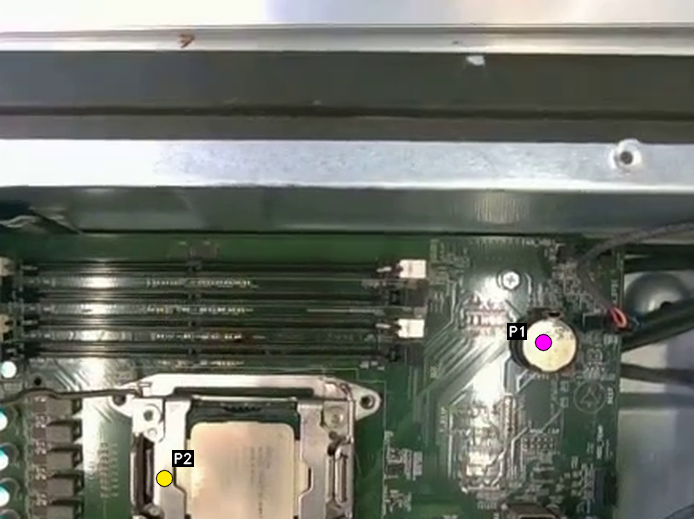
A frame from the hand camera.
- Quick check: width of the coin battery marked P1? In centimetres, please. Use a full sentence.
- The coin battery marked P1 has a width of 2.4 centimetres.
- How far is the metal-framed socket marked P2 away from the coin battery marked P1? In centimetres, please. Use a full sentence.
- Taking depth into account, the metal-framed socket marked P2 and the coin battery marked P1 are 15.1 centimetres apart.
